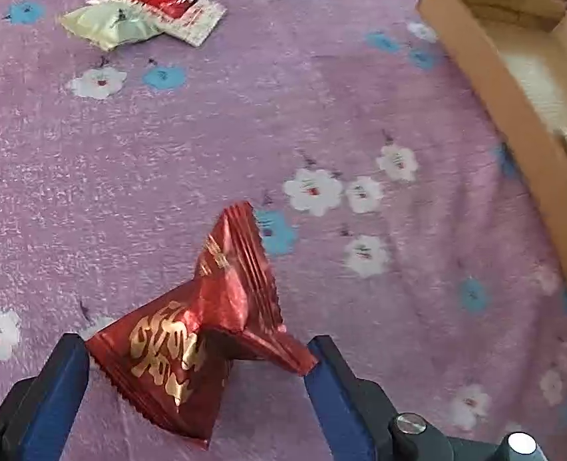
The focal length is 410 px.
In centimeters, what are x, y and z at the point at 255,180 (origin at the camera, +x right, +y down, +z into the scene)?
(-1.1, -2.1, 16.8)

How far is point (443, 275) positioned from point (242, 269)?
0.351 ft

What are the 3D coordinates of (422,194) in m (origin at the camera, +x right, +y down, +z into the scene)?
(0.069, -0.017, 0.191)

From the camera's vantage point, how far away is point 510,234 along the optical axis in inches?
7.82

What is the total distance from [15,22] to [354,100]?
0.199m

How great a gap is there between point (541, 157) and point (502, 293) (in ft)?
0.263

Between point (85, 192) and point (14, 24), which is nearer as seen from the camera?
point (85, 192)

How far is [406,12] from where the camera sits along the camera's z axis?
27.9 cm

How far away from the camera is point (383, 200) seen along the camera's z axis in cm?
18.2

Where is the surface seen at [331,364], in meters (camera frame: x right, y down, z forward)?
(0.013, 0.033, 0.099)

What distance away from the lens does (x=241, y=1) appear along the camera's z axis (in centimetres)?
22.8

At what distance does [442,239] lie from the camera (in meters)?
0.182

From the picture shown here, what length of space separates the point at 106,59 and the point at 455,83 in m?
0.219

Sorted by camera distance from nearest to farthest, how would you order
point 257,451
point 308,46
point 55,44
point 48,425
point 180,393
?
1. point 48,425
2. point 180,393
3. point 257,451
4. point 55,44
5. point 308,46

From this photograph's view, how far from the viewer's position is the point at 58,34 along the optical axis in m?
0.179

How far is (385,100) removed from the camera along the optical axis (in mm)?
216

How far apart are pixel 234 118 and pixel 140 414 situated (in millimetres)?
130

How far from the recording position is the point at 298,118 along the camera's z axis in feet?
0.627

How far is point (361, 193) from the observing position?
18.0 centimetres

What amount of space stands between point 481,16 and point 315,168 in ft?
0.771

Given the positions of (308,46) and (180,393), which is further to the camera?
(308,46)

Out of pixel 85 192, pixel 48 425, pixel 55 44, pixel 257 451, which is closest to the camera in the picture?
pixel 48 425
